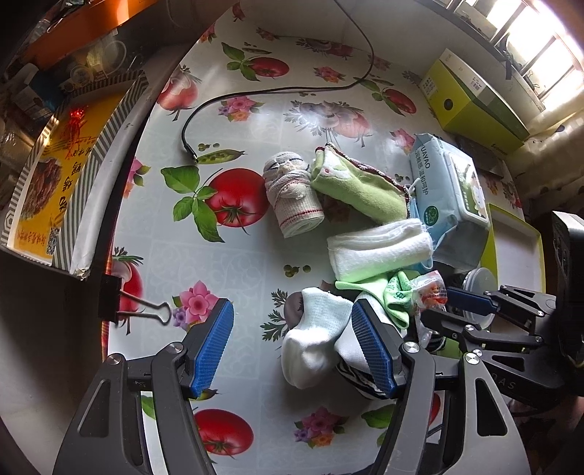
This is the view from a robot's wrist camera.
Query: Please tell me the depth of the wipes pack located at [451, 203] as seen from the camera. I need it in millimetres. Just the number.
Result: 199
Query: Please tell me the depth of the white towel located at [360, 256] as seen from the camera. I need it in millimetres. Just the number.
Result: 202
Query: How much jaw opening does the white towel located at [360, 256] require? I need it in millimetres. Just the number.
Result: 44
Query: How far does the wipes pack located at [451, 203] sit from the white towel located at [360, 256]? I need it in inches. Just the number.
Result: 5.0
